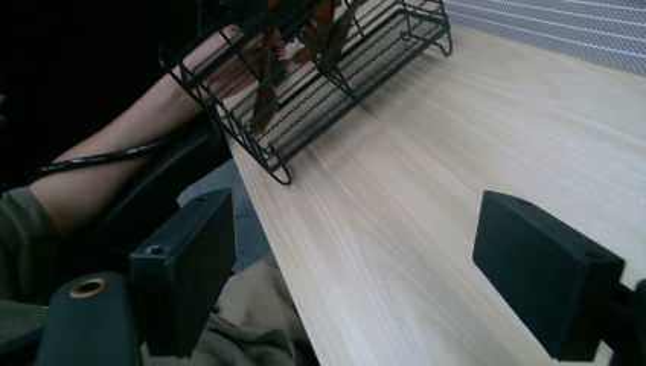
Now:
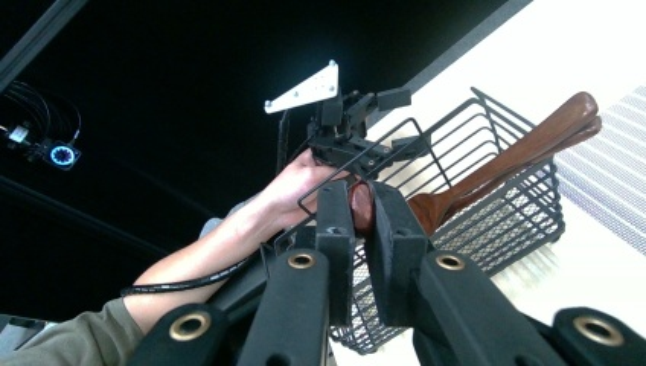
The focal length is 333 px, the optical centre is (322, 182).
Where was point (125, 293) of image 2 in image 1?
[32, 177]
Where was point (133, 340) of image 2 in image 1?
[38, 224]
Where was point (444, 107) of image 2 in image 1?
out of view
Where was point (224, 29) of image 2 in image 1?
out of view
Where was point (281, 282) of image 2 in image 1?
on the gripper
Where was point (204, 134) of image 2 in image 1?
hidden
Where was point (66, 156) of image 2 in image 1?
out of view
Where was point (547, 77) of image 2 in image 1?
out of view
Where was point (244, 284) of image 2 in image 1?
[164, 160]
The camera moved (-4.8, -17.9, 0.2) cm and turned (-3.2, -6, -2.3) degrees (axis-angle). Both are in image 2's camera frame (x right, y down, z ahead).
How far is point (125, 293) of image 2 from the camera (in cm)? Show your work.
Same point in image 1: (32, 177)
Lens distortion: small
Without the rotation = (32, 177) rotated by (3.2, 6, 2.3) degrees = (88, 149)
Shift in y = 149 - 293 = -144 px
Pixels from centre = 149 - 182 = -33 px
Depth = (focal length * move down - pixels from centre * move ahead) / shift = (333 * (-17.9) - (-33) * 0.2) / (-144) = (-5960.7 - (-6.6)) / (-144) = -5954.1 / (-144) = 41.3 cm
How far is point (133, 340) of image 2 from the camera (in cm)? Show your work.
Same point in image 1: (38, 224)
Lens distortion: small
Without the rotation = (38, 224) rotated by (3.2, 6, 2.3) degrees = (94, 193)
Shift in y = 193 - 340 = -147 px
Pixels from centre = 193 - 182 = 11 px
Depth = (focal length * move down - pixels from centre * move ahead) / shift = (333 * (-17.9) - 11 * 0.2) / (-147) = (-5960.7 - 2.2) / (-147) = -5962.9 / (-147) = 40.6 cm
